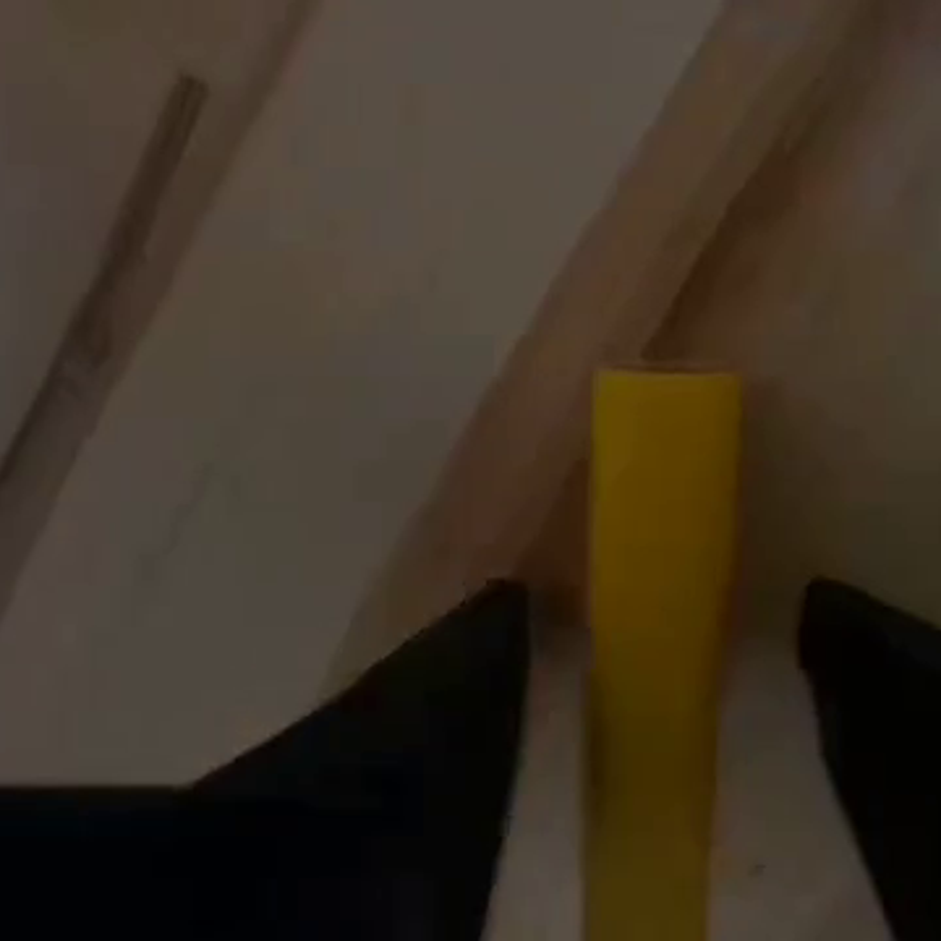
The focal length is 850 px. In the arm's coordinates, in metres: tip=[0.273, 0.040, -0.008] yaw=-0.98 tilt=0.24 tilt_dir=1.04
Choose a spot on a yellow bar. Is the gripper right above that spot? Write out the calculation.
Yellow bar: at (665, 615)
Where the gripper would land: (675, 626)
Error right in the image ≈ 0.000 m
Error up in the image ≈ 0.009 m
Image right, in the arm's axes = (cos(yaw), sin(yaw)) = (cos(-0.98), sin(-0.98)) = (0.557, -0.830)
Image up, in the arm's axes = (-sin(yaw), cos(yaw)) = (0.830, 0.557)
Move = error right × image right + error up × image up = 0.000 × (0.557, -0.830) + 0.009 × (0.830, 0.557) = (0.007, 0.005) m
Target = tip + move = (0.273, 0.040) + (0.007, 0.005) = (0.280, 0.045) m
Length of the move = √(0.007² + 0.005²) = 0.009 m
Lined up (within 0.02 m)? 0.009 < 0.02, so yes
